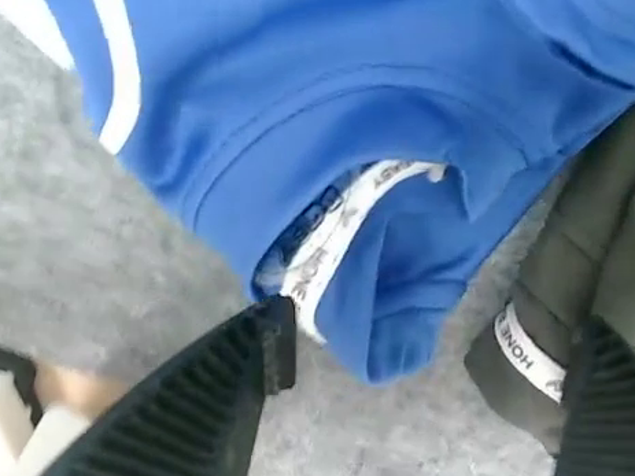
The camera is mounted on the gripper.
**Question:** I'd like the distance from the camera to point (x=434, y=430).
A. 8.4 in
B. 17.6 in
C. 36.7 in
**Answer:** A

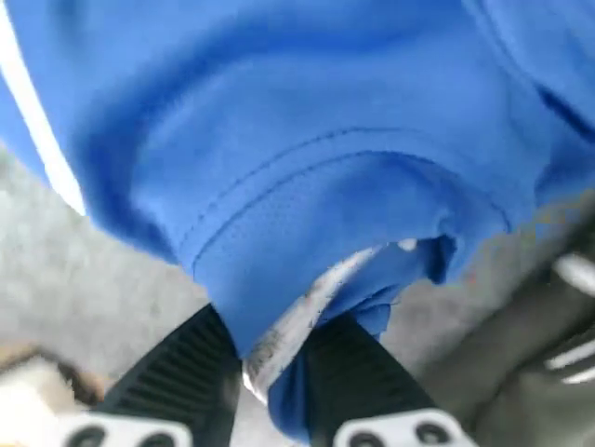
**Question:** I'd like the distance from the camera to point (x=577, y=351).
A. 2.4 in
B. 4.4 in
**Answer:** B

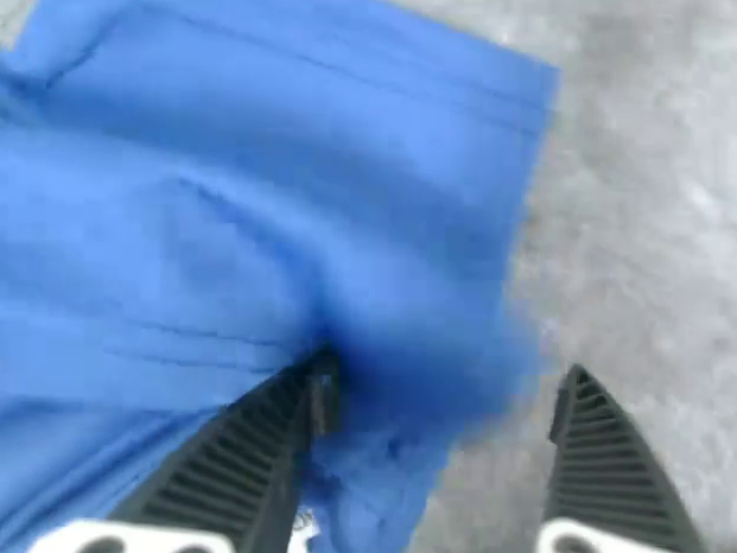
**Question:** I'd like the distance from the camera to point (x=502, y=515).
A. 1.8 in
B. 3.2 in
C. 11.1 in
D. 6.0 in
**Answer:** D

